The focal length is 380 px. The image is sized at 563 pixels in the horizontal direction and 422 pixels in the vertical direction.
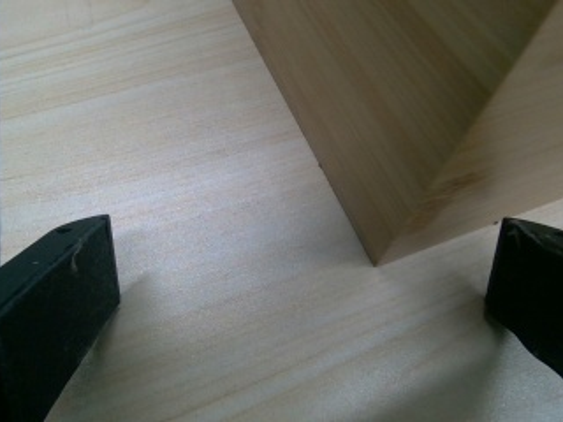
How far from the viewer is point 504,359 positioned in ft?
0.294

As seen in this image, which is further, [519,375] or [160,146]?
[160,146]

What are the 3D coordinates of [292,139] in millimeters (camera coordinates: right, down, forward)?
(3, -22, 120)

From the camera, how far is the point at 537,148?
0.070m

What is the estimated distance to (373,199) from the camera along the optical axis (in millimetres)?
88

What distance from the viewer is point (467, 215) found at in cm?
8.9

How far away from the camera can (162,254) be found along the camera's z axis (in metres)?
0.101

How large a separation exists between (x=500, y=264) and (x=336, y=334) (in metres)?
0.039

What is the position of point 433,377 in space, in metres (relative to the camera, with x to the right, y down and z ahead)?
(0.034, 0.038, 0.087)

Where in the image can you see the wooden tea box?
(386, 132)

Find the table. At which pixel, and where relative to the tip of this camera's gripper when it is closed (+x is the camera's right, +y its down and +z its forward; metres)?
(185, 264), offset (-0.031, 0.006, -0.015)

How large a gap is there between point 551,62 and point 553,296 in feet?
0.143

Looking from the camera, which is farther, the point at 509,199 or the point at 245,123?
the point at 245,123

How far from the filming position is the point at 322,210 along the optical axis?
0.108 m

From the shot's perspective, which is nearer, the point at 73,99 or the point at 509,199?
the point at 509,199

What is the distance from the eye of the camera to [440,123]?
0.194 feet

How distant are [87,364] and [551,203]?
0.129 m

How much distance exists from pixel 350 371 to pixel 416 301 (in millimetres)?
24

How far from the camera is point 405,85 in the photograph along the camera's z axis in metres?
0.064
